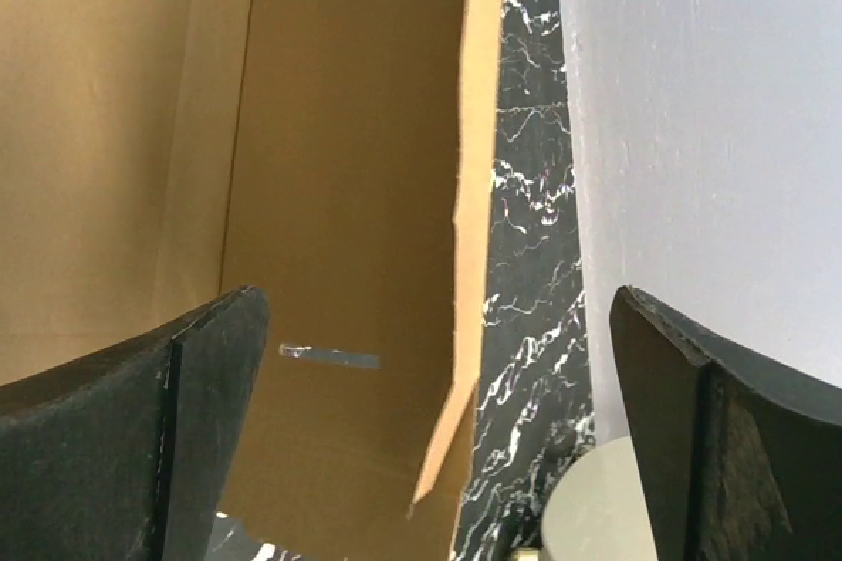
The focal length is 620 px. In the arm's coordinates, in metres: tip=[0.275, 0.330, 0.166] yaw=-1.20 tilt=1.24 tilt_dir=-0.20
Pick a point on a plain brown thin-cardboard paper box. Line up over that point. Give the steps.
Plain brown thin-cardboard paper box: at (176, 60)
Where the gripper would land: (105, 285)
Gap right in the image ≈ 0.025 m
Gap up in the image ≈ 0.092 m
Image right, in the arm's axes = (cos(yaw), sin(yaw)) = (cos(-1.20), sin(-1.20)) = (0.362, -0.932)
Image up, in the arm's axes = (-sin(yaw), cos(yaw)) = (0.932, 0.362)
Move = gap right * image right + gap up * image up = 0.025 * (0.362, -0.932) + 0.092 * (0.932, 0.362) = (0.095, 0.010) m
Goal = tip + move = (0.275, 0.330) + (0.095, 0.010) = (0.370, 0.340) m
Length of the move = sqrt(0.095^2 + 0.010^2) = 0.096 m
Lined up before moving (within 0.02 m)? 0.096 >= 0.02, so no
